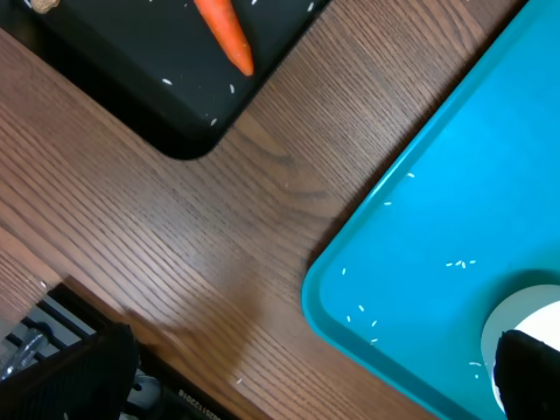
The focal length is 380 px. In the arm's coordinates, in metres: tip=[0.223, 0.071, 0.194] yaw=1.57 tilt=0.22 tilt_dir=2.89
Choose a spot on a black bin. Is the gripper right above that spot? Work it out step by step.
Black bin: pixel (153, 70)
Going straight down, the gripper lands at: (302, 191)
Gap right in the image ≈ -0.104 m
Gap up in the image ≈ 0.087 m
Image right, in the arm's axes = (cos(yaw), sin(yaw)) = (cos(1.57), sin(1.57)) = (0.001, 1.000)
Image up, in the arm's axes = (-sin(yaw), cos(yaw)) = (-1.000, 0.001)
Move = gap right × image right + gap up × image up = -0.104 × (0.001, 1.000) + 0.087 × (-1.000, 0.001) = (-0.087, -0.104) m
Goal = tip + move = (0.223, 0.071) + (-0.087, -0.104) = (0.136, -0.033) m
Length of the move = √((-0.087)² + (-0.104)²) = 0.136 m
Lined up (within 0.02 m)? 0.136 ≥ 0.02, so no
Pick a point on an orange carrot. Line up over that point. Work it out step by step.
Orange carrot: pixel (223, 33)
Going straight down, the gripper lands at: (302, 191)
Gap right in the image ≈ -0.050 m
Gap up in the image ≈ 0.108 m
Image right, in the arm's axes = (cos(yaw), sin(yaw)) = (cos(1.57), sin(1.57)) = (0.001, 1.000)
Image up, in the arm's axes = (-sin(yaw), cos(yaw)) = (-1.000, 0.001)
Move = gap right × image right + gap up × image up = -0.050 × (0.001, 1.000) + 0.108 × (-1.000, 0.001) = (-0.108, -0.050) m
Goal = tip + move = (0.223, 0.071) + (-0.108, -0.050) = (0.115, 0.021) m
Length of the move = √((-0.108)² + (-0.050)²) = 0.119 m
Lined up already (within 0.02 m)? 0.119 ≥ 0.02, so no
